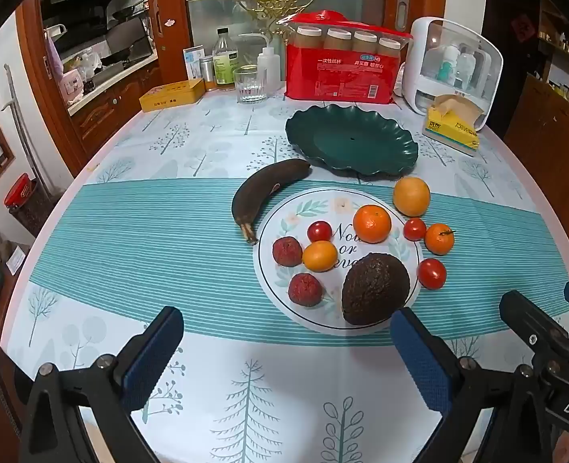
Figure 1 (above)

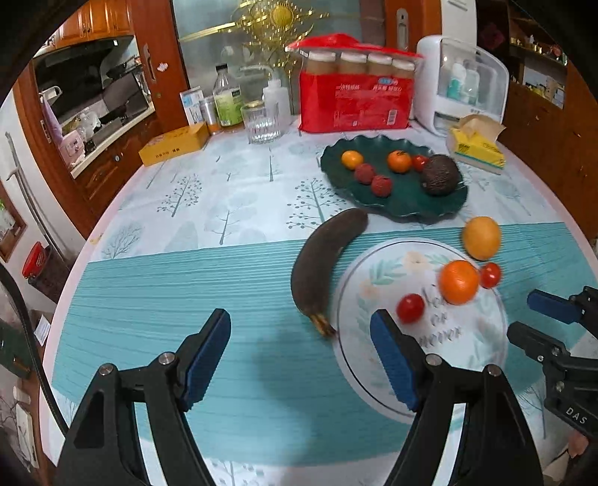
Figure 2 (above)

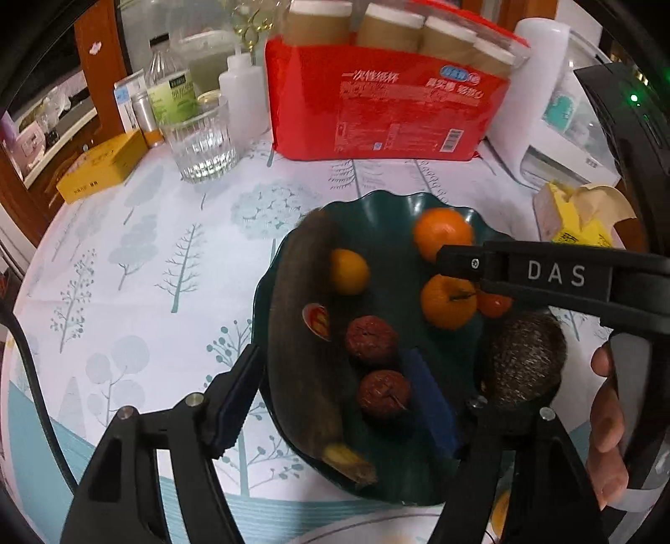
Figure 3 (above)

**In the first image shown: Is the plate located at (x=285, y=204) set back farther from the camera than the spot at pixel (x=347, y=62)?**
no

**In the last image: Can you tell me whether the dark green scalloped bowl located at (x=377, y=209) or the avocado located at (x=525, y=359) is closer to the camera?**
the avocado

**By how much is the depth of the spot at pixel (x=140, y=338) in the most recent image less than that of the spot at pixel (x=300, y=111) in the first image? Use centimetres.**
28.4 cm

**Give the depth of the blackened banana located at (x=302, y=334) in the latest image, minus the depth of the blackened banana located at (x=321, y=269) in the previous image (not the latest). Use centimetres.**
-6.9 cm

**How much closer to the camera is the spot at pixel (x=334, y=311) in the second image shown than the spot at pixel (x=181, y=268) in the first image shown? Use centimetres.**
5.8 cm

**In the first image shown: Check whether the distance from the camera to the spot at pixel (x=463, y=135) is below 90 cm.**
yes

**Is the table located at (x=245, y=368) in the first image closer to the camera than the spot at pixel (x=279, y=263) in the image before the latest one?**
yes

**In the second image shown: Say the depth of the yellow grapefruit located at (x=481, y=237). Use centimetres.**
about 19.7 cm

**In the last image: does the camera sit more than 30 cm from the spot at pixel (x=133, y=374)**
no

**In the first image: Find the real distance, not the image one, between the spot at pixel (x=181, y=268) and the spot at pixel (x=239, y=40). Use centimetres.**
about 62.5 cm

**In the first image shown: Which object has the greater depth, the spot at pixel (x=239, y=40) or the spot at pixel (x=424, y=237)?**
the spot at pixel (x=239, y=40)

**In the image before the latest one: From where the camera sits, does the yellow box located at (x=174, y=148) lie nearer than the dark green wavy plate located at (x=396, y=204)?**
no

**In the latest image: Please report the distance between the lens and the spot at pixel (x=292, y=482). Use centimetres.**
about 12.5 cm

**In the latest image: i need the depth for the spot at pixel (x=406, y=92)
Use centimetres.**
about 19.8 cm

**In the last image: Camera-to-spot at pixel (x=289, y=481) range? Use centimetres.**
about 12.5 cm

